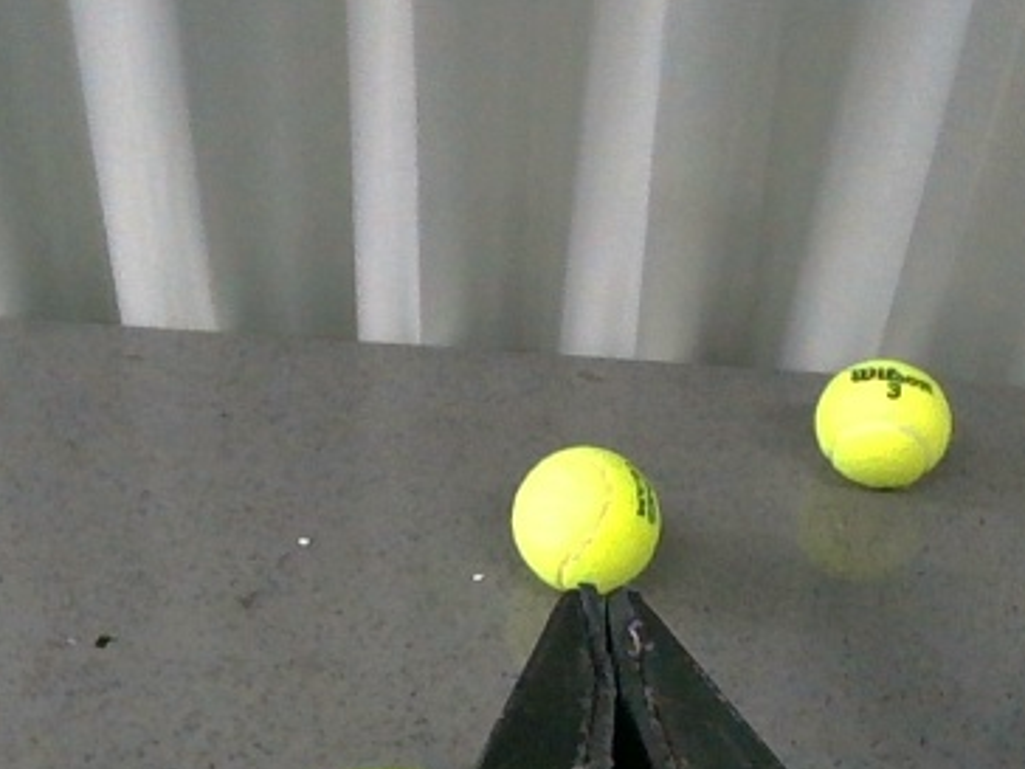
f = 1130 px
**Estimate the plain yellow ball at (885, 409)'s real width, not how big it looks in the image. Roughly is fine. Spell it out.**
Seven centimetres

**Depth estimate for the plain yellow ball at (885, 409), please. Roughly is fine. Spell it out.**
Fifty-eight centimetres

